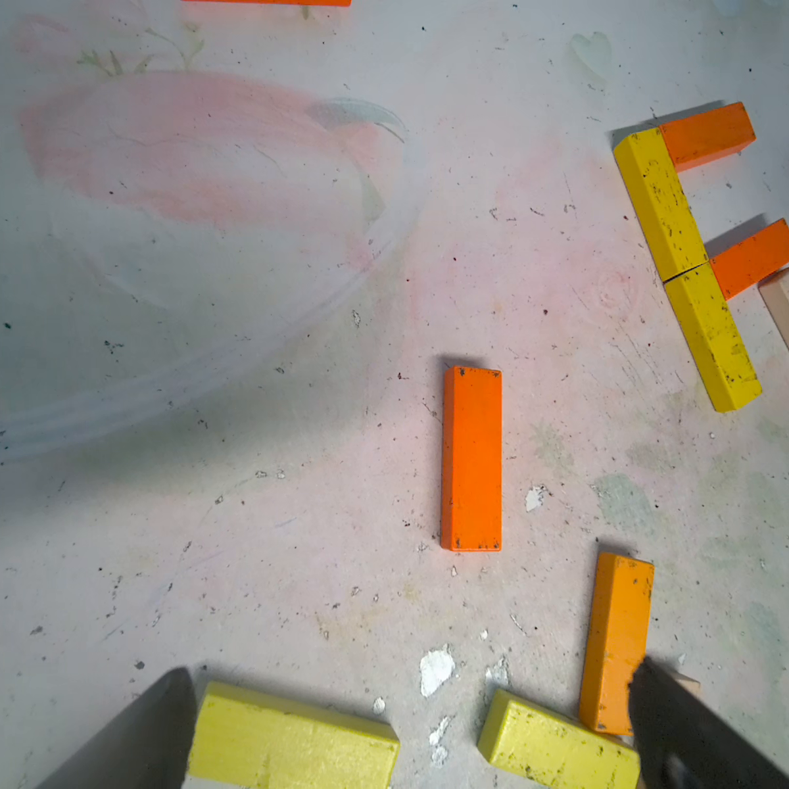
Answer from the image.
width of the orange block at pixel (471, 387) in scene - 0.031 m
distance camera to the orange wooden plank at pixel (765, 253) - 0.307 m
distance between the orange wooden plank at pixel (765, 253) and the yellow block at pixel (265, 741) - 0.403 m
